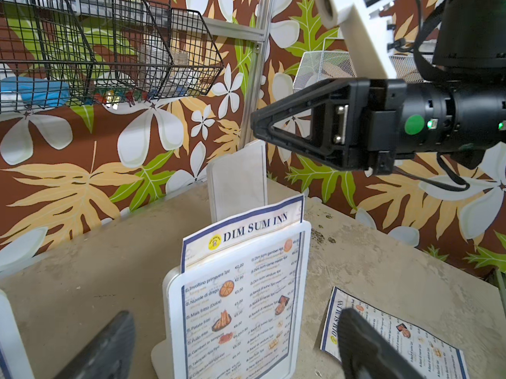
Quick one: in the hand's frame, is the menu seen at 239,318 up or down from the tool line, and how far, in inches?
The gripper should go 5.6 inches down.
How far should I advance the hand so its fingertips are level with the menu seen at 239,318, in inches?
4.1 inches from the fingertips.
